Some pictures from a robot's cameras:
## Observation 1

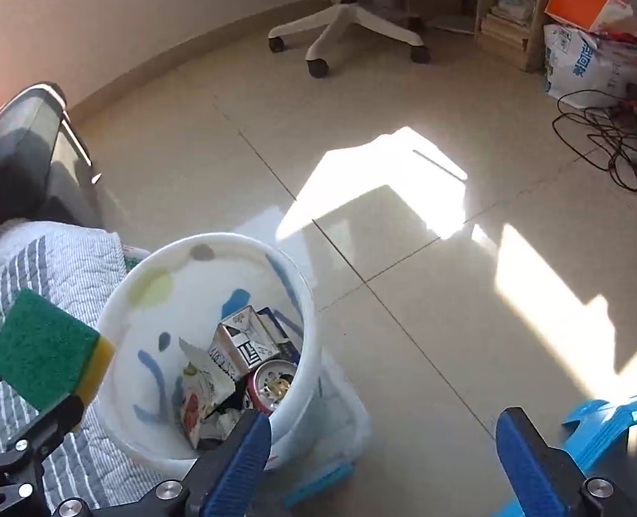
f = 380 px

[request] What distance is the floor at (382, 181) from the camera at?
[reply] 0.758 m
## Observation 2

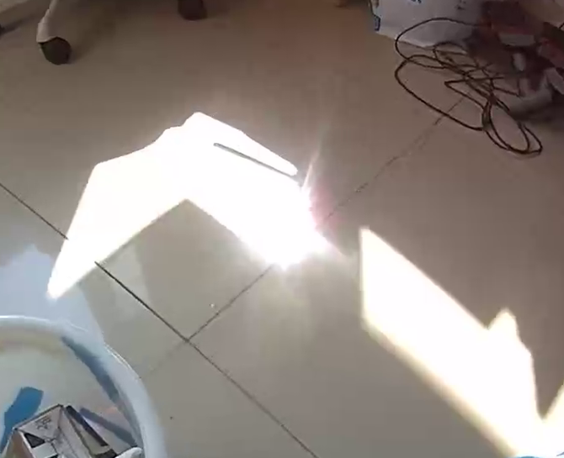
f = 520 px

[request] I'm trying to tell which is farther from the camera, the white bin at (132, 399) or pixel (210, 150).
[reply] Pixel (210, 150)
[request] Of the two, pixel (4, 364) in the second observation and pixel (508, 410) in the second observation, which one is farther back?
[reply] Pixel (508, 410) in the second observation
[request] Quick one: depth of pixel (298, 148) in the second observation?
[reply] 0.838 m
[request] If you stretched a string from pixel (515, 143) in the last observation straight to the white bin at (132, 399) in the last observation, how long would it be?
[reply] 0.898 m
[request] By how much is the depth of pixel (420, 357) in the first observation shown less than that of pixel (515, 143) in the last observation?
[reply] 0.382 m
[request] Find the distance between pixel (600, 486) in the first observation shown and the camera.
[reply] 0.053 m
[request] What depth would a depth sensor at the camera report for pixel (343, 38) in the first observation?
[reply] 1.250 m
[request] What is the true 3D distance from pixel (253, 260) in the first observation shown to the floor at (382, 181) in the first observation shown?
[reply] 0.511 m
